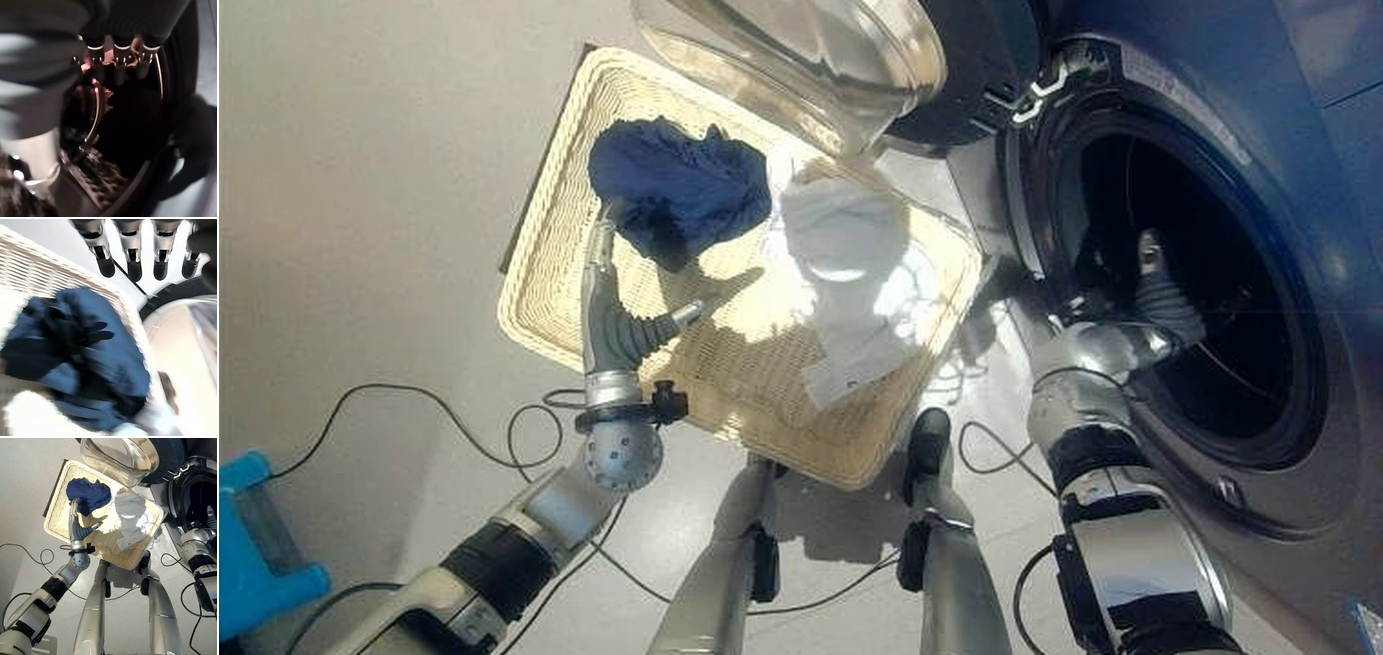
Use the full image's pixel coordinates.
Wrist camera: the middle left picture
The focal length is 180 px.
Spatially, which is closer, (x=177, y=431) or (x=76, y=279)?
(x=177, y=431)

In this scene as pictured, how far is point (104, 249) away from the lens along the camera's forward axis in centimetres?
14.1

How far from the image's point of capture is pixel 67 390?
20.8 cm

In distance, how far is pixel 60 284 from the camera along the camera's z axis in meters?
0.303

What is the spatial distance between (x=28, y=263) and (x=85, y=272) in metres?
0.076

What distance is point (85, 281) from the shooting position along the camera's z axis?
0.310 metres

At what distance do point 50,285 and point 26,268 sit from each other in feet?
0.130

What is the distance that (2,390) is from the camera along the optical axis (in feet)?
0.730

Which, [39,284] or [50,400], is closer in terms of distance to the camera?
[50,400]

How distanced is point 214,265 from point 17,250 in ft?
0.844

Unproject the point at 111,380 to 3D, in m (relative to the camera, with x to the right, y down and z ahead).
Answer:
(0.004, 0.061, 0.212)

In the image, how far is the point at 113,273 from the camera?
0.550 feet

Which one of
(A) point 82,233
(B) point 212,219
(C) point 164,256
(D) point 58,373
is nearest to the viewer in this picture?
(B) point 212,219

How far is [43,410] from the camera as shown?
0.232 m

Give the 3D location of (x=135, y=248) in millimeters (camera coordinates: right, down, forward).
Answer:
(23, -66, 148)

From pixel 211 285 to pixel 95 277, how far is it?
268 millimetres

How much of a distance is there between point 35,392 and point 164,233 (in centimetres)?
22.4

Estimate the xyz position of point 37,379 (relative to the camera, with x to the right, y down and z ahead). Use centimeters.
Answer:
(-7.2, 5.4, 20.6)

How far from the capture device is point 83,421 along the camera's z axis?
0.749ft

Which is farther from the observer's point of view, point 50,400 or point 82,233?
point 50,400

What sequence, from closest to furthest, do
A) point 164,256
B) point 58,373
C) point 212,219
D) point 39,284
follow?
point 212,219 → point 164,256 → point 58,373 → point 39,284

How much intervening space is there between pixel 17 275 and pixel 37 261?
0.037 metres

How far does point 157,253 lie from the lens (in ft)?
0.494
